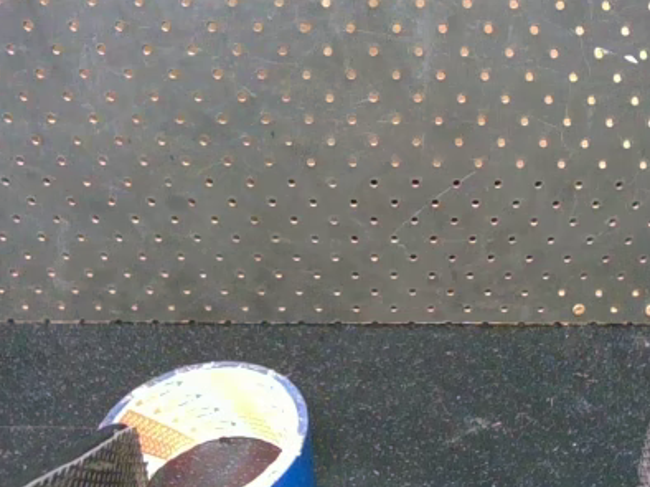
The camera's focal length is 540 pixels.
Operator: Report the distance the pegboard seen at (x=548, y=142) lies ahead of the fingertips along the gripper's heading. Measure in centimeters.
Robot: 25.1cm.
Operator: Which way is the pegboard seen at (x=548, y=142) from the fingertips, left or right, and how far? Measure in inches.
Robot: Right by 3.5in.
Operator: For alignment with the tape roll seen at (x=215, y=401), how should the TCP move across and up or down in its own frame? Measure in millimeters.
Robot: Left by 95mm / down by 121mm.
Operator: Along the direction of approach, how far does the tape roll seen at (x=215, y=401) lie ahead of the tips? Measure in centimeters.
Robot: 13.8cm.
